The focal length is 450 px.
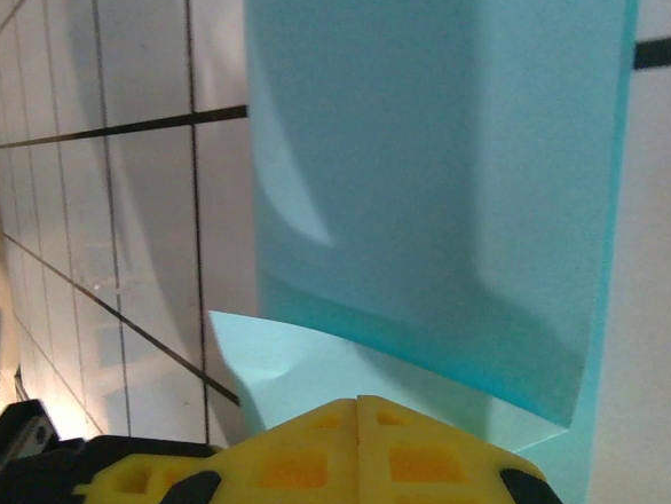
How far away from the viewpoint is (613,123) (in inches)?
2.64

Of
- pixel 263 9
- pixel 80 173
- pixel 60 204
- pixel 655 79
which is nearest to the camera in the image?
pixel 655 79

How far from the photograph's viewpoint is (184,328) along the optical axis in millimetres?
191

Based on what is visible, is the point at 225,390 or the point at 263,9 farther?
the point at 225,390

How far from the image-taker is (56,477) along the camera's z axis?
0.428 ft

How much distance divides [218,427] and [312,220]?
10.5 centimetres

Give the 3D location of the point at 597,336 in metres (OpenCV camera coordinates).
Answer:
(0.043, 0.014, 0.072)

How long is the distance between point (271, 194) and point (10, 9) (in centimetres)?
38.1

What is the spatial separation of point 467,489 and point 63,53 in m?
0.321

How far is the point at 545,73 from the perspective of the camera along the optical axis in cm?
7.3

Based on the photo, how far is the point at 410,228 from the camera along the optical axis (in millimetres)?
97

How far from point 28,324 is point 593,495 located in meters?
0.570

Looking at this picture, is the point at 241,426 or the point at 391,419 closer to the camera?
the point at 391,419

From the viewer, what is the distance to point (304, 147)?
0.396ft

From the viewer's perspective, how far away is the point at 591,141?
0.228ft

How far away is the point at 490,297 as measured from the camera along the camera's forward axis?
0.279 feet

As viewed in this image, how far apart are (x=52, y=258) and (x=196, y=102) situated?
0.908ft

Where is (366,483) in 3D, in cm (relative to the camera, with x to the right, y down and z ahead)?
(0.4, 3.1, 6.0)

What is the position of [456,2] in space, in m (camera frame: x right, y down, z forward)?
(0.023, -0.046, 0.084)

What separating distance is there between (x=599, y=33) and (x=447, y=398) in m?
0.072

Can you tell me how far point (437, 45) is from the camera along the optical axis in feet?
0.287

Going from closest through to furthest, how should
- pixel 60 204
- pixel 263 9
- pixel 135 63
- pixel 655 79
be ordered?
pixel 655 79 < pixel 263 9 < pixel 135 63 < pixel 60 204

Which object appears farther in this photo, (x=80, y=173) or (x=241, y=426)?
(x=80, y=173)
